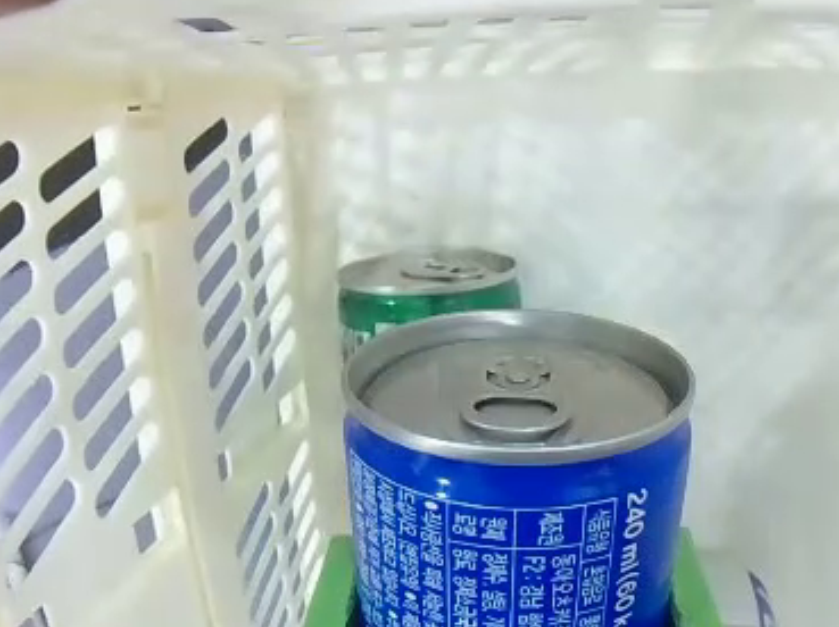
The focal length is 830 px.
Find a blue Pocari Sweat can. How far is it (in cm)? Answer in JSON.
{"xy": [517, 437], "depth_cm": 10.8}
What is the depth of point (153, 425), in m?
0.181
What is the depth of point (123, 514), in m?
0.169
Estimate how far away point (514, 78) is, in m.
0.232
